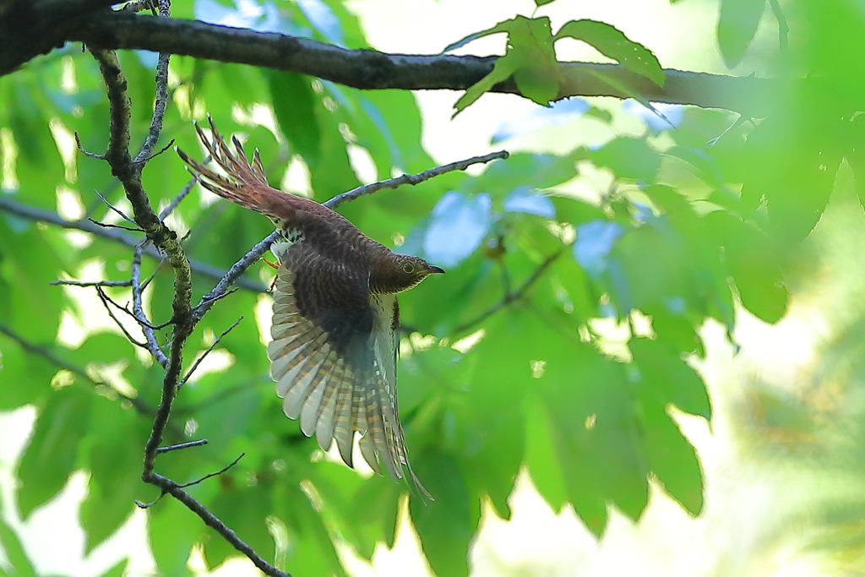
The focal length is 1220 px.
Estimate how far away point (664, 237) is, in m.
0.98
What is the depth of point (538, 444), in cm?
112.5
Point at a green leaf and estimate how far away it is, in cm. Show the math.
Pixel: (595, 434)
Edges: (573, 345), (602, 530)
Span in the image = sqrt((602 - 573)**2 + (530 - 345)**2) = 187 px
Actual span ~ 14.7 cm
Distance = focal length * actual span / span in the image = 1220 * 14.7 / 187 = 95.9 cm
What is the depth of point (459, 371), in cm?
98.7
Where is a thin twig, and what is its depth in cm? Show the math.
Pixel: (412, 178)
Edges: (323, 203), (506, 152)
Span in the image = sqrt((506 - 323)**2 + (203 - 152)**2) = 190 px
Actual span ~ 10.6 cm
Distance = focal length * actual span / span in the image = 1220 * 10.6 / 190 = 68.1 cm
